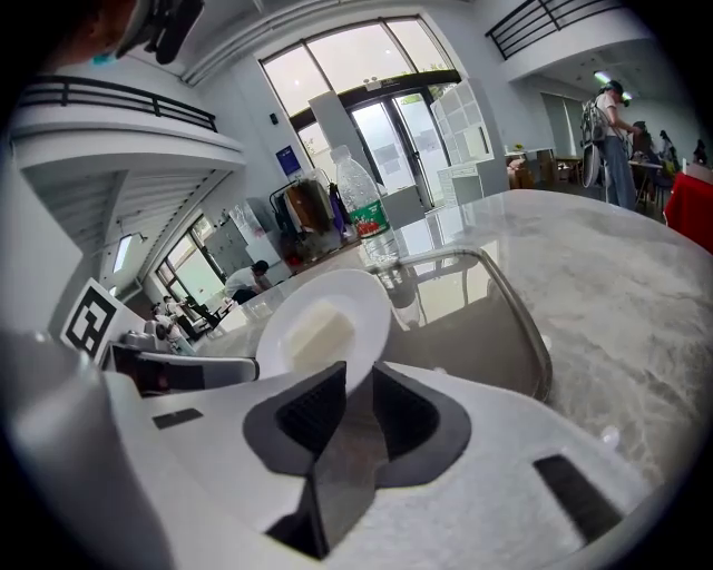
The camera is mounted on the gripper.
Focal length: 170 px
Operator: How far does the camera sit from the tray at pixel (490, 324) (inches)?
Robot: about 5.4 inches
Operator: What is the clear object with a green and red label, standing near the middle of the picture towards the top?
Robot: It is a clear plastic bottle.
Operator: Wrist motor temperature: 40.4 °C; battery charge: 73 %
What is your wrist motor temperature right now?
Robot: 40.4 °C
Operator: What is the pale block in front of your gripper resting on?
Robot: The pale block is resting on a round white plate.
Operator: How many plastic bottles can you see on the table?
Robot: One bottle.
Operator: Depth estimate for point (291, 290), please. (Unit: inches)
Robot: about 17.7 inches
